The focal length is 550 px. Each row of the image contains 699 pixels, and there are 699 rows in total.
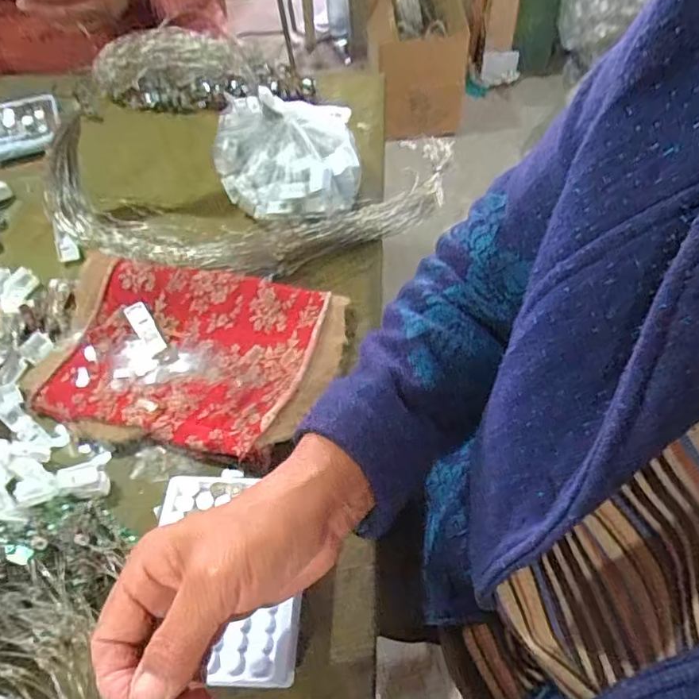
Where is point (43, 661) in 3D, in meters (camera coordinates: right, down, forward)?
(-0.180, 0.184, 0.311)

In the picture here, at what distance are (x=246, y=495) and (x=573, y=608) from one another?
175mm

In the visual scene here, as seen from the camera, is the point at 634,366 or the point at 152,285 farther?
the point at 152,285

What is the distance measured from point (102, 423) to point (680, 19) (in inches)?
16.78

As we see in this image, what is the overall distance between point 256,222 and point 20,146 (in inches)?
13.15

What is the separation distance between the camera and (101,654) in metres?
0.229

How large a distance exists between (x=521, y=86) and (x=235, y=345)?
1902mm

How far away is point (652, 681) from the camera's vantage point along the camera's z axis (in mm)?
179

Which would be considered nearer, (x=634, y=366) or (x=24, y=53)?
(x=634, y=366)

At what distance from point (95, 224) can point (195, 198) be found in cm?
11.5

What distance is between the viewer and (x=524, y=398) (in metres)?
0.247

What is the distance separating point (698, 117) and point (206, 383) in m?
0.370

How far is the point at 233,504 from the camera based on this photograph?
0.252 meters

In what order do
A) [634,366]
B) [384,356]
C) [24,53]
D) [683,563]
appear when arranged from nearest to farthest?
[634,366]
[683,563]
[384,356]
[24,53]

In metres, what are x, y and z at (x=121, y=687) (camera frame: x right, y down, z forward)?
(-0.095, 0.142, 0.219)

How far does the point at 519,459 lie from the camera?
0.251 metres

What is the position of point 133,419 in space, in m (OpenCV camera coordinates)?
(-0.169, 0.056, 0.434)

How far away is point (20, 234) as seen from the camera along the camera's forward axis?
600 mm

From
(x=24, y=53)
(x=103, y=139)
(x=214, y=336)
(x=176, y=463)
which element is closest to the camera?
(x=176, y=463)

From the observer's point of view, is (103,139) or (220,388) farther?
(103,139)

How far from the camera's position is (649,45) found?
198 mm

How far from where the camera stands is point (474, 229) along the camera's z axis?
344mm

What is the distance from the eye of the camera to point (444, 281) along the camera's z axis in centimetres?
33.8
